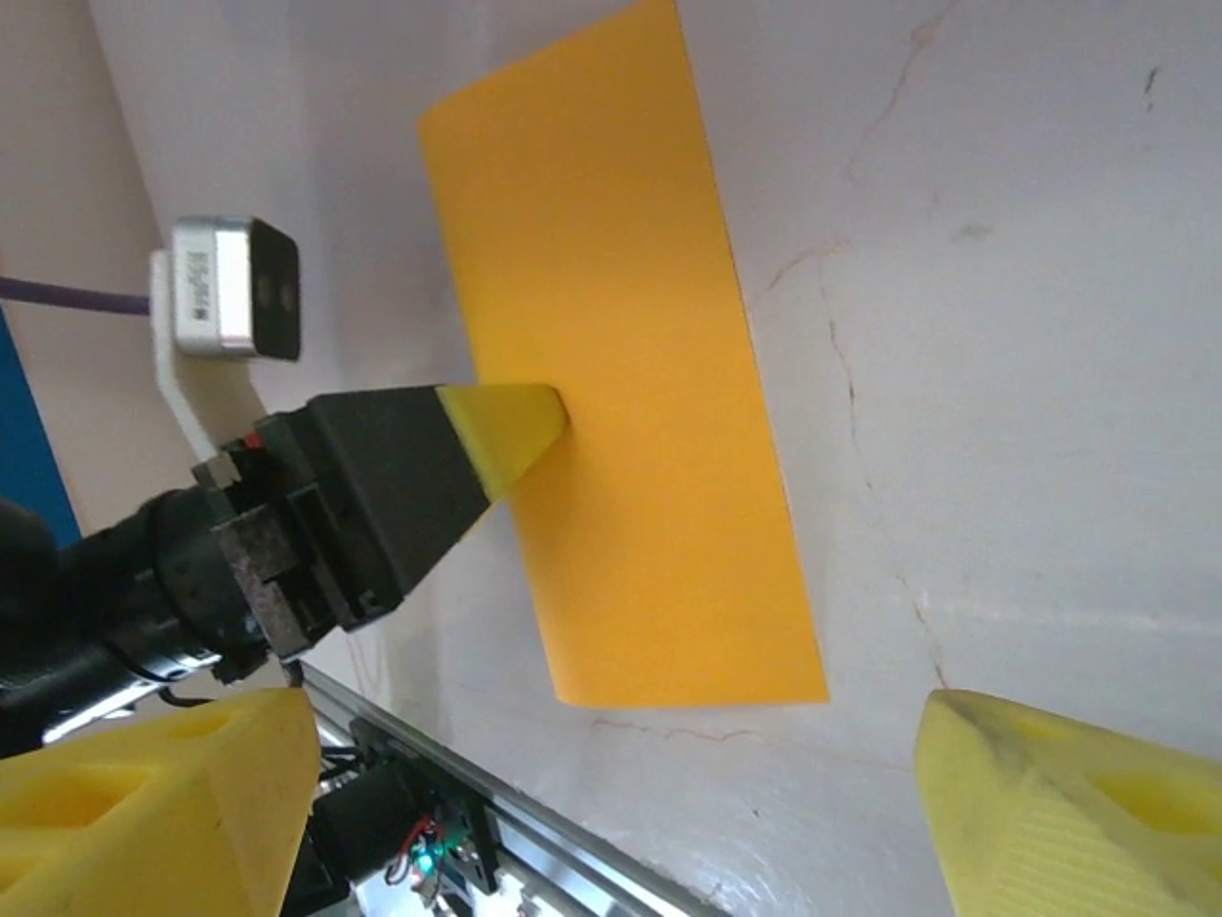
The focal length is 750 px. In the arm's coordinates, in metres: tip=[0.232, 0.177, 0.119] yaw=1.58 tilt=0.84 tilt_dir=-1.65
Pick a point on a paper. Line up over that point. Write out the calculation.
Paper: at (569, 170)
Where the gripper would land: (996, 485)
Offset right in the image ≈ -0.142 m
Offset up in the image ≈ 0.059 m
Image right, in the arm's axes = (cos(yaw), sin(yaw)) = (cos(1.58), sin(1.58)) = (-0.009, 1.000)
Image up, in the arm's axes = (-sin(yaw), cos(yaw)) = (-1.000, -0.009)
Move = offset right × image right + offset up × image up = -0.142 × (-0.009, 1.000) + 0.059 × (-1.000, -0.009) = (-0.058, -0.143) m
New position = tip + move = (0.232, 0.177) + (-0.058, -0.143) = (0.174, 0.034) m
Length of the move = √((-0.058)² + (-0.143)²) = 0.154 m
Already lined up (within 0.02 m)? 0.154 ≥ 0.02, so no
